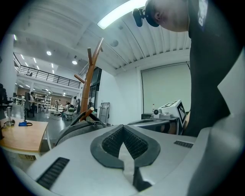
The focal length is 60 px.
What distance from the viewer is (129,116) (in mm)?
1918

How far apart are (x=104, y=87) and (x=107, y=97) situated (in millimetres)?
581

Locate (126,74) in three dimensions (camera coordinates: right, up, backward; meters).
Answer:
(0.151, 0.939, -2.305)

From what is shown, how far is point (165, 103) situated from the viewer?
150.6cm

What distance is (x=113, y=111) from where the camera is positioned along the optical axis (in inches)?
90.67

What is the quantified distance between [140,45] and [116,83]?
1722mm

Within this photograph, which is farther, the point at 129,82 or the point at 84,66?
the point at 84,66

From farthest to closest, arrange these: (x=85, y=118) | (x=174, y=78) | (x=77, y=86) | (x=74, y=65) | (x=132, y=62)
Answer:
(x=77, y=86)
(x=74, y=65)
(x=132, y=62)
(x=174, y=78)
(x=85, y=118)

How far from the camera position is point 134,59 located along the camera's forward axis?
6.365 ft

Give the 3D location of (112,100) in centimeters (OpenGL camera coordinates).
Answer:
(-43.1, -13.3, -242.6)

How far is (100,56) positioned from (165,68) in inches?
89.65

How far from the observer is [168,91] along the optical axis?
1504 mm

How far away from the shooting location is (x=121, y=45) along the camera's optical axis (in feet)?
4.423

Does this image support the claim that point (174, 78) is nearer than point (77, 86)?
Yes

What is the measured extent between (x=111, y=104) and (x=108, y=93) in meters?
0.576

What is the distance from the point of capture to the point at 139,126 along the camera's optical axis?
11.0 centimetres

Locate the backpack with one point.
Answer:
(78, 128)

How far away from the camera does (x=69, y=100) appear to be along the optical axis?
4.365 metres
